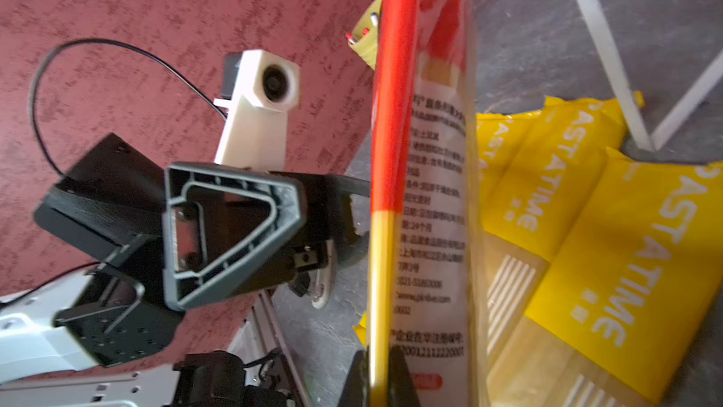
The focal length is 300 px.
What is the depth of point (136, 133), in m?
0.524
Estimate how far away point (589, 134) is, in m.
0.260
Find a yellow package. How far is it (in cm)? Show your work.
Position in the image: (546, 183)
Edges: (510, 242), (595, 99)
Size in the image = √((595 - 510)² + (242 - 99)²) = 166 px
Physical size ≈ 14.1 cm
Depth = focal length · physical size / size in the image = 300 · 14.1 / 166 = 25.5 cm
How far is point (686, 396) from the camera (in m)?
0.172
